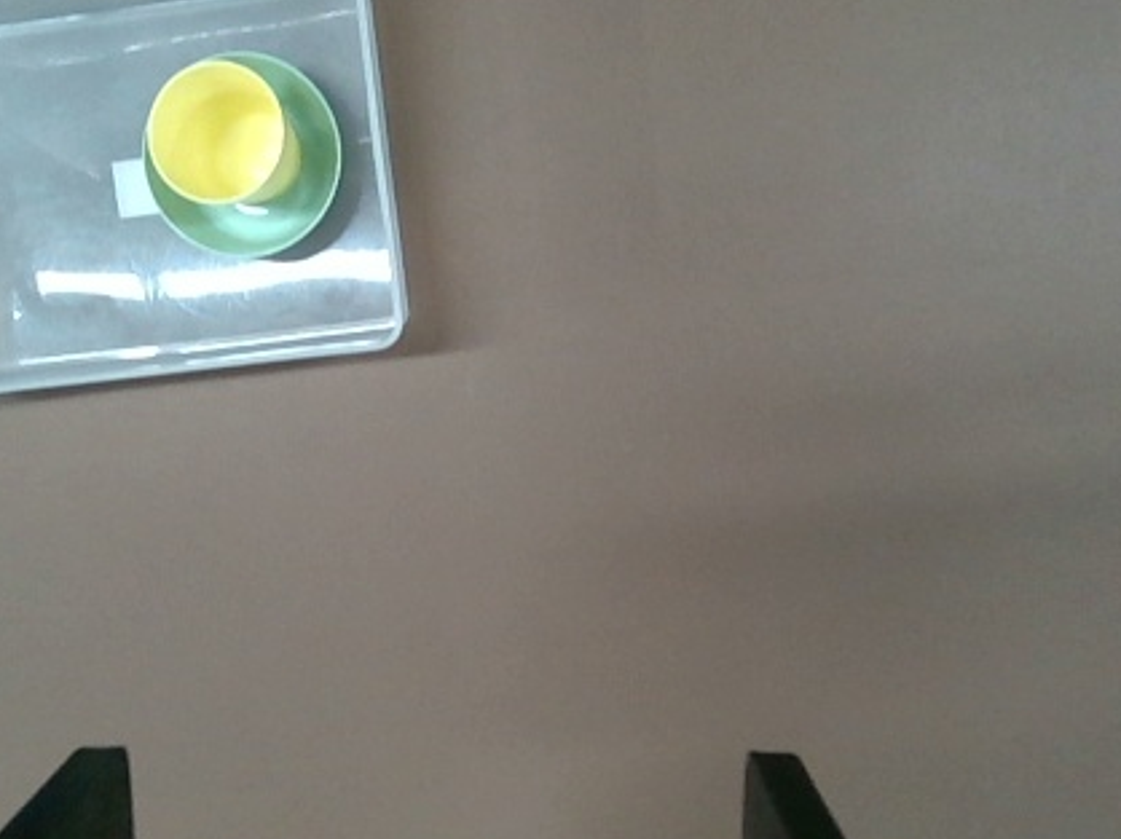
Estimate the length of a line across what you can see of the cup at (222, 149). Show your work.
Physical size ≈ 7.9 cm
Edges: (222, 60), (222, 205)
Size in pixels = 205 - 60 = 145 px
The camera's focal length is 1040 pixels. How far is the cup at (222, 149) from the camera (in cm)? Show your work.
Distance from the camera = focal length × physical size / size in pixels = 1040 × 7.9 / 145 = 56.7 cm
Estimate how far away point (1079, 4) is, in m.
0.623
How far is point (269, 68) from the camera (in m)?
0.607
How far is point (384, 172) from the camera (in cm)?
57.1
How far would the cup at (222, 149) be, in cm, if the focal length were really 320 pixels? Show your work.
Distance from the camera = focal length × physical size / size in pixels = 320 × 7.9 / 145 = 17.4 cm
